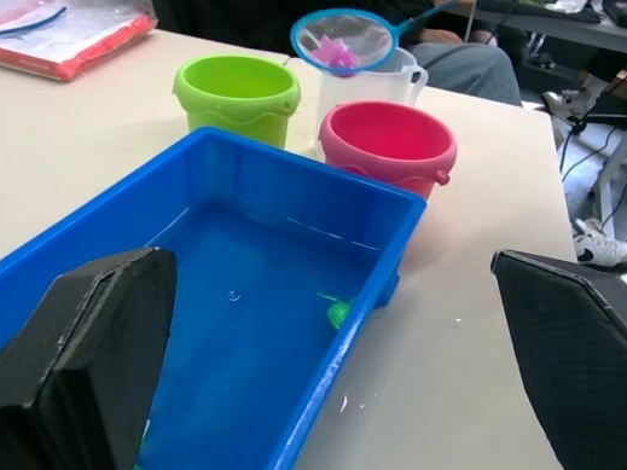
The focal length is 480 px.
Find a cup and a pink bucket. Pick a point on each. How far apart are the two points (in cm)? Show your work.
Cup: pixel (208, 96), depth ≈ 40.7 cm
Pink bucket: pixel (394, 144), depth ≈ 44.2 cm
Gap in the image plane ≈ 17.0 cm
Depth gap = 44.2 - 40.7 = 3.5 cm
Distance = √(gap in the image plane² + depth gap²) = √(17.0² + 3.5²) = 17.4 cm
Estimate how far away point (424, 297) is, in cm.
36.1
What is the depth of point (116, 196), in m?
0.309
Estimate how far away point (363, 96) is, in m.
0.445
